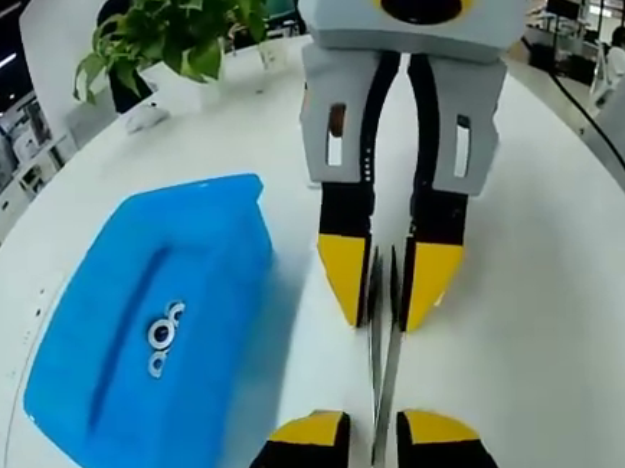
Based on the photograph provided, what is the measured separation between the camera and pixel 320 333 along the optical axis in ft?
0.490

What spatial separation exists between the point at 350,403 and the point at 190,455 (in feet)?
0.244

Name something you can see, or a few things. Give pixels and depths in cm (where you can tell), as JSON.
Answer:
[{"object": "tweezers", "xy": [386, 346], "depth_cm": 13.6}, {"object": "potted plant", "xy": [179, 22]}, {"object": "container", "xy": [92, 376]}, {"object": "washers", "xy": [164, 339], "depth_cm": 16.3}]

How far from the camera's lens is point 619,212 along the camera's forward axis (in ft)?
0.537

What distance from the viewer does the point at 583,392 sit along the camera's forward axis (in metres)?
0.088

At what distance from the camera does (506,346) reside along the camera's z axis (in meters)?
0.119

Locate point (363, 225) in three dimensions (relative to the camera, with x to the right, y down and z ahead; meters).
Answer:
(0.021, -0.004, 0.123)

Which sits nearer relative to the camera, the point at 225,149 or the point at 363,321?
the point at 363,321

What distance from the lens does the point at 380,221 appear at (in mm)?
202

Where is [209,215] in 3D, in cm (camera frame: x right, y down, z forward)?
(-6.8, -1.4, 19.4)

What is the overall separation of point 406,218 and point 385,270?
48 millimetres

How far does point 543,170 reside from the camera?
0.218m

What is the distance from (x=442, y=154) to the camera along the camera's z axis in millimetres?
109

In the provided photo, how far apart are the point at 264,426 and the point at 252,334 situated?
51mm

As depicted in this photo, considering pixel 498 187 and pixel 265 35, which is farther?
pixel 265 35

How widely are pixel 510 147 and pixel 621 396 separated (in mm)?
250

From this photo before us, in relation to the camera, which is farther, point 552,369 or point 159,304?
point 159,304

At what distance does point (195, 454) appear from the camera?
94mm
